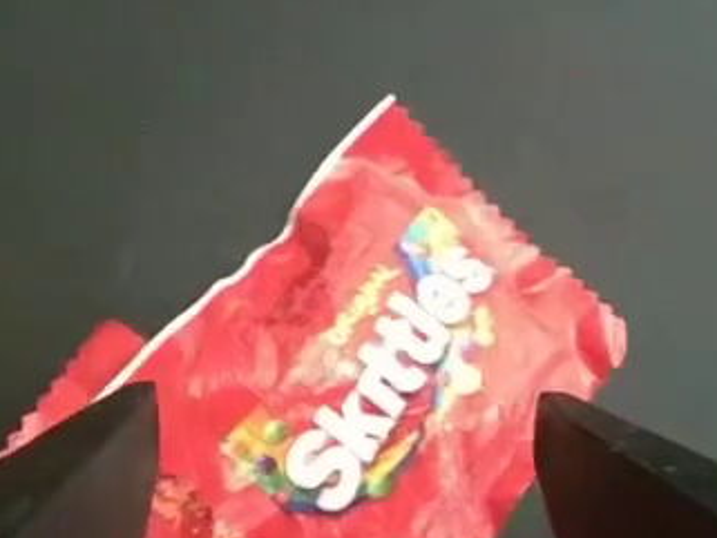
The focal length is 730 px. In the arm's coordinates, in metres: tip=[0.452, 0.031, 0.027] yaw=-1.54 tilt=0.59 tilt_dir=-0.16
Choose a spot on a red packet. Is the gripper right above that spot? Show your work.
Red packet: pixel (349, 423)
Going straight down, the gripper lands at: (337, 419)
Error right in the picture ≈ 0.003 m
Error up in the picture ≈ -0.001 m
Picture right, in the arm's axes = (cos(yaw), sin(yaw)) = (cos(-1.54), sin(-1.54)) = (0.031, -1.000)
Picture up, in the arm's axes = (-sin(yaw), cos(yaw)) = (1.000, 0.031)
Move = error right · picture right + error up · picture up = 0.003 · (0.031, -1.000) + (-0.001) · (1.000, 0.031) = (-0.001, -0.003) m
New position = tip + move = (0.452, 0.031) + (-0.001, -0.003) = (0.451, 0.028) m
Distance to move = √((-0.001)² + (-0.003)²) = 0.003 m
Lined up (within 0.02 m)? 0.003 < 0.02, so yes
